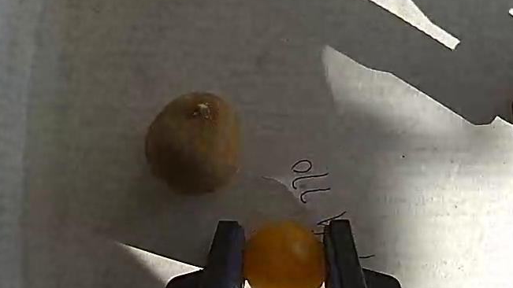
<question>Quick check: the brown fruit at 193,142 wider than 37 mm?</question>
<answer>No.</answer>
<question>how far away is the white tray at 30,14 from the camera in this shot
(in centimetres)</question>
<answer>About 13.0 cm.</answer>
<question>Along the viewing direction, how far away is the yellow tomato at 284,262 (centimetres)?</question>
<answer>About 11.5 cm.</answer>
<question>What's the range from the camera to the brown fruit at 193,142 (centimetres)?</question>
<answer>About 11.2 cm.</answer>
